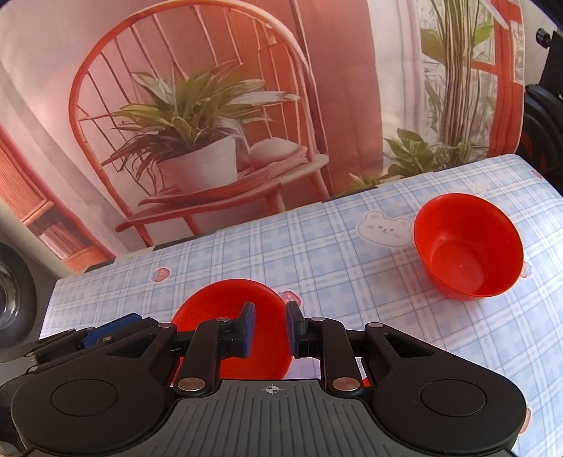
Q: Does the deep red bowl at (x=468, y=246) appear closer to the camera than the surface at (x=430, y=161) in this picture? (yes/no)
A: Yes.
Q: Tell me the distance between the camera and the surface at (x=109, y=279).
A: 36.8 cm.
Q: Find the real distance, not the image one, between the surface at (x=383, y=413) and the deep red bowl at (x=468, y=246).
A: 26.1 cm.
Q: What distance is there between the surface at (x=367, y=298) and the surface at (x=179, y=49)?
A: 38.8 cm.
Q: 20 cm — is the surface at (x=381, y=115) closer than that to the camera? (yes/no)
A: No.
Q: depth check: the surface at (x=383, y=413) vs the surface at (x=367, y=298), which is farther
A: The surface at (x=367, y=298).
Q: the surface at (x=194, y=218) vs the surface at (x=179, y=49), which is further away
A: The surface at (x=194, y=218).
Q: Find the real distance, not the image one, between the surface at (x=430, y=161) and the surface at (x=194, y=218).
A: 50.9 cm.
